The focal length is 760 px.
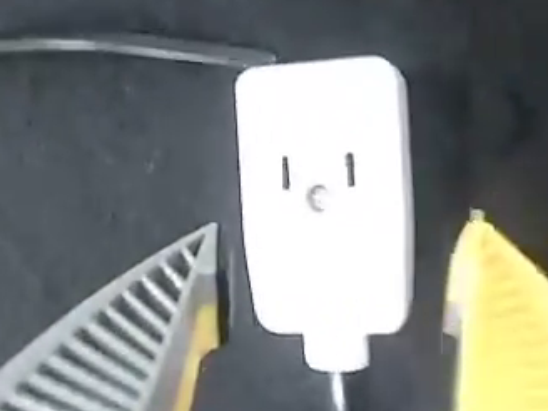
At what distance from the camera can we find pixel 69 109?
16.1cm

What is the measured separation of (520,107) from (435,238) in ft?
0.096

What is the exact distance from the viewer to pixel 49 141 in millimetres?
164

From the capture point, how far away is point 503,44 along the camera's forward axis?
0.455ft

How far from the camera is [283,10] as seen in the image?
5.77 inches

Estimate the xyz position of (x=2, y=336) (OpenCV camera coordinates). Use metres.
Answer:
(-0.060, 0.029, 0.173)

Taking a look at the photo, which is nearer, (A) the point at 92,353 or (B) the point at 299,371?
(A) the point at 92,353

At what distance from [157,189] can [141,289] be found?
0.173 ft

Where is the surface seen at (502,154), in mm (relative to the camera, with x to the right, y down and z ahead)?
(42, -10, 142)

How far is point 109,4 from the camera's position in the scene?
0.154 m

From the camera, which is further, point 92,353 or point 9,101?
point 9,101

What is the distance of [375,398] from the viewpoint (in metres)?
0.155

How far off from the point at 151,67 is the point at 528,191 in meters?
0.078

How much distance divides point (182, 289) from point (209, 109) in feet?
0.178

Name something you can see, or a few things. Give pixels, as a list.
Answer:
- flat white rectangular socket (321, 192)

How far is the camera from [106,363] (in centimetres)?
9.5

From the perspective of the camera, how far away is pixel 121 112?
0.521ft

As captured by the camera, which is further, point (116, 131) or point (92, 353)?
point (116, 131)
